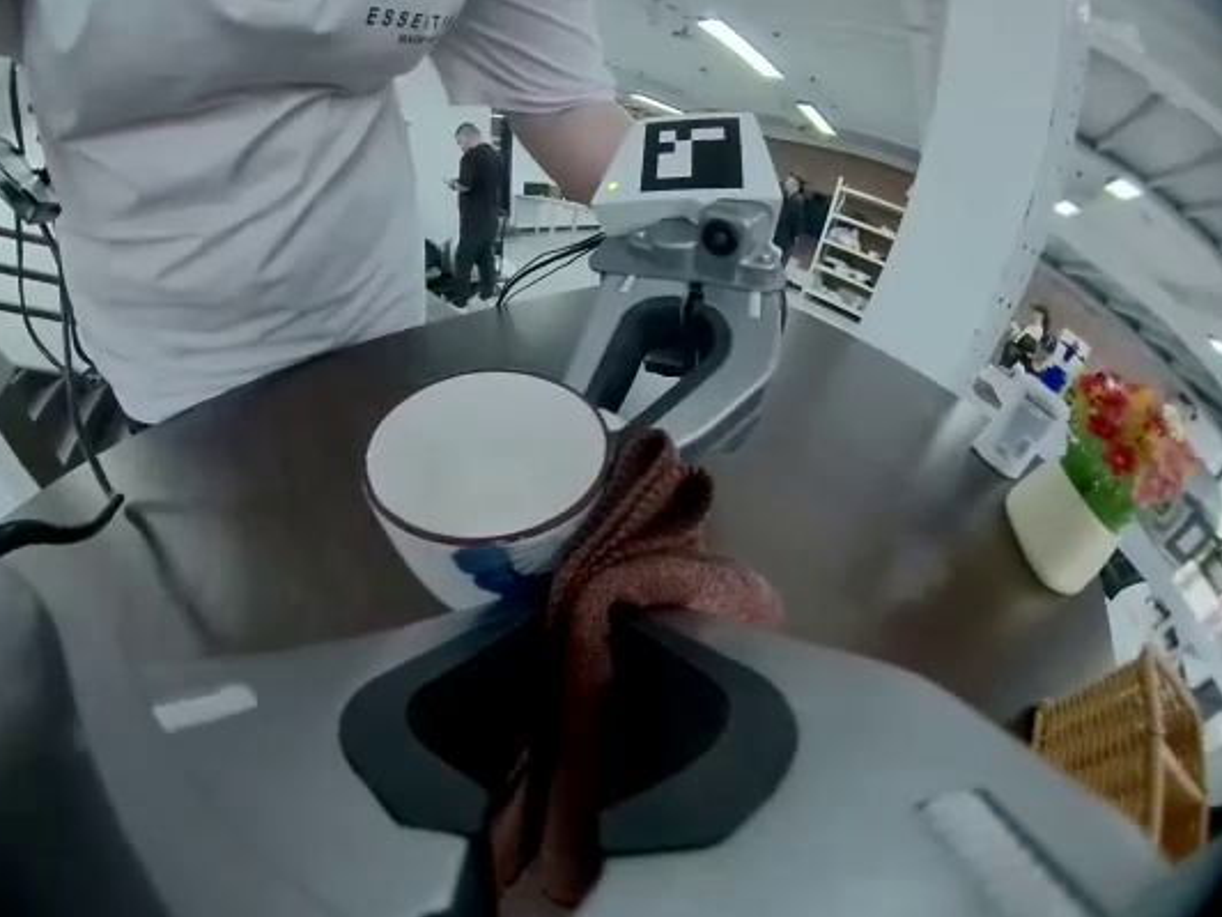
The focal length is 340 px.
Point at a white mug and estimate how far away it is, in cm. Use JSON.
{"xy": [483, 474], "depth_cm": 8.4}
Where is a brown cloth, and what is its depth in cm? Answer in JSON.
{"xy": [642, 550], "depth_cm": 9.6}
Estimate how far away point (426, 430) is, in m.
0.093
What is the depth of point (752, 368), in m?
0.132
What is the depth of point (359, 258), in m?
0.289
